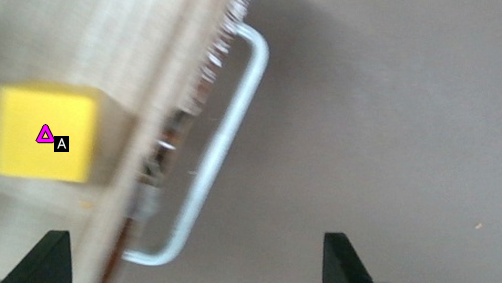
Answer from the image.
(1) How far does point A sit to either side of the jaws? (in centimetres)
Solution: Roughly 8.8 cm left for point A.
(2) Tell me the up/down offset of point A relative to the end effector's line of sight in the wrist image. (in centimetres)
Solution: 3.3 cm up.
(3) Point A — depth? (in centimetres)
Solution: About 23.7 cm.
